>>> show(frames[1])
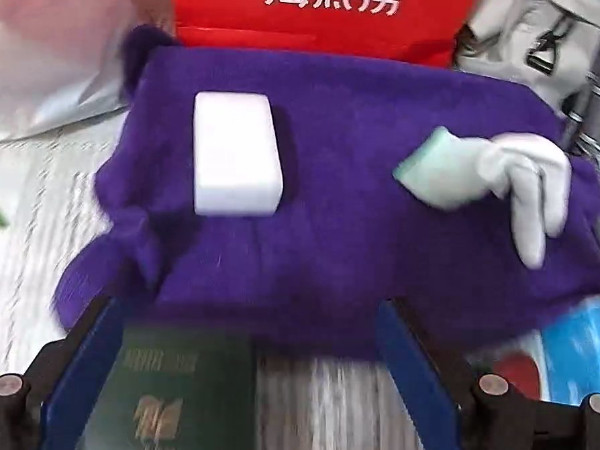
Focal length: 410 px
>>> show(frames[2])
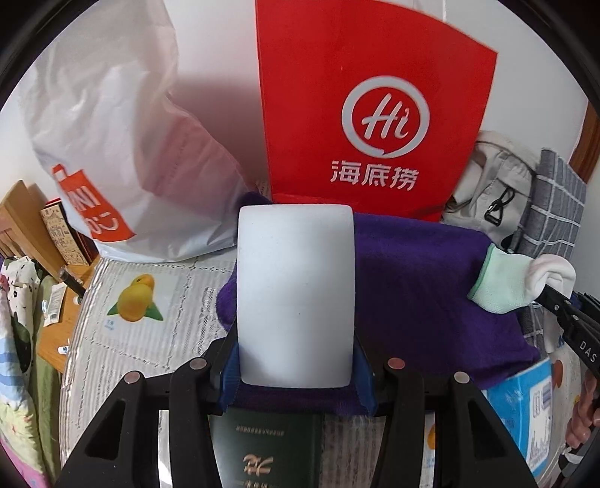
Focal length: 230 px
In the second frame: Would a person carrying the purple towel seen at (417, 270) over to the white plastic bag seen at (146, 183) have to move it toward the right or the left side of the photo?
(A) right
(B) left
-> (B)
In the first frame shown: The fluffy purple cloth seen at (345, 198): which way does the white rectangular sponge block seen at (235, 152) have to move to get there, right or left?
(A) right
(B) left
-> (A)
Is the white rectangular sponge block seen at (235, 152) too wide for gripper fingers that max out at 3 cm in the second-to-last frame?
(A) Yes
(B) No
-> (A)
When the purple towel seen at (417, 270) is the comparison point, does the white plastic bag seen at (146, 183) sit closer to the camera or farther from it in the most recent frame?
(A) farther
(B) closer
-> (B)
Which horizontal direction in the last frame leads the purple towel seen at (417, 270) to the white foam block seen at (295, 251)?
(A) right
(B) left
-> (B)
